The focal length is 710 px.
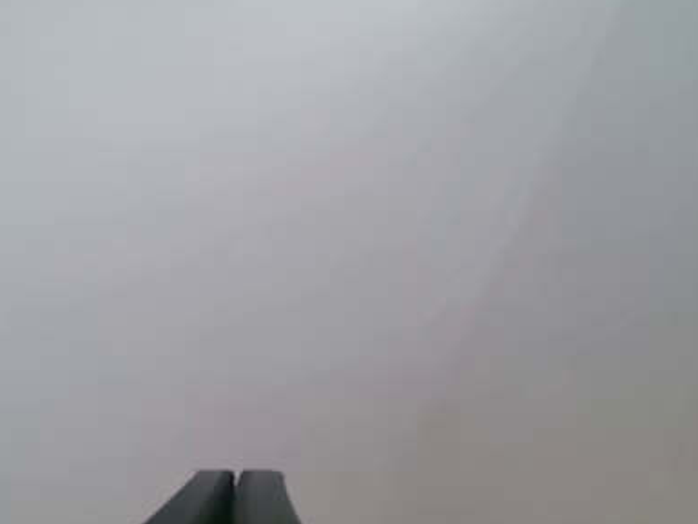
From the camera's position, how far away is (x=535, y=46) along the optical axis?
0.66 m

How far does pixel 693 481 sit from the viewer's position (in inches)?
28.48

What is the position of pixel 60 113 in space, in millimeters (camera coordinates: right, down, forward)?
(-219, -112, 532)

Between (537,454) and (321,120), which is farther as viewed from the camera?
(537,454)

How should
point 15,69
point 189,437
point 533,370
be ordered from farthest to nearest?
point 533,370 > point 189,437 > point 15,69

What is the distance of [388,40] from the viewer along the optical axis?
0.61 m

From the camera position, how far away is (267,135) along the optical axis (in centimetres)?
58.2

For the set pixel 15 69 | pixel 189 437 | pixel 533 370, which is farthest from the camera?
pixel 533 370

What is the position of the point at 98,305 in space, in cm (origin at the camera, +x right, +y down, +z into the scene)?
(-19.7, 3.4, 54.3)

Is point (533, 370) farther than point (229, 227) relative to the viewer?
Yes

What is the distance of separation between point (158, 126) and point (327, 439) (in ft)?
0.97

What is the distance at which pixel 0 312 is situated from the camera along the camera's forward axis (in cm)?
51.9

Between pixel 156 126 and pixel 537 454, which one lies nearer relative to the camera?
pixel 156 126

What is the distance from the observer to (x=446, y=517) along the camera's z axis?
643mm

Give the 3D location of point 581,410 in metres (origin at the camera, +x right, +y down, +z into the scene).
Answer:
(0.225, 0.145, 0.684)

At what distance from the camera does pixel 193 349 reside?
1.859 feet

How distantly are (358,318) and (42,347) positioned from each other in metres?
0.26

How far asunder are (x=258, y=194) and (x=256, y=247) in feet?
0.14

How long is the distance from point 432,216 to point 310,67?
163 mm

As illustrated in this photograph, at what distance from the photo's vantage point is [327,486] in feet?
1.99

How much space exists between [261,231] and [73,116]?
169 millimetres

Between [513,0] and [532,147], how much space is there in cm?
12.9

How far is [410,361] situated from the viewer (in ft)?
2.06
